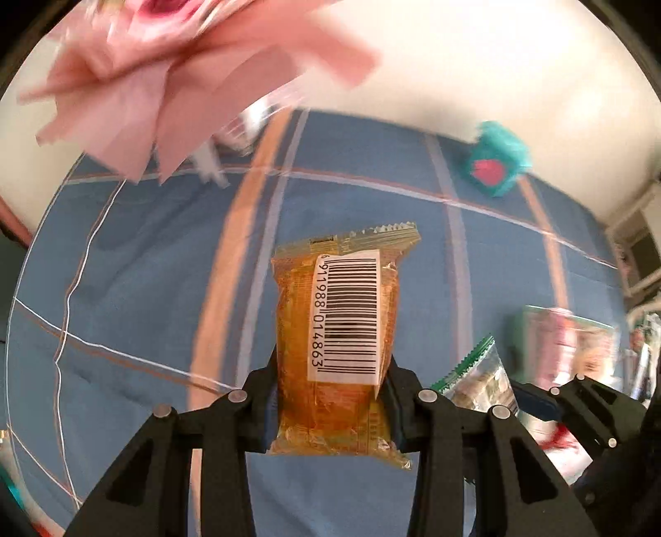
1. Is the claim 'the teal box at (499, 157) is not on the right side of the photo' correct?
no
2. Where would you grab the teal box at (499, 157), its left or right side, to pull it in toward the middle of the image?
left
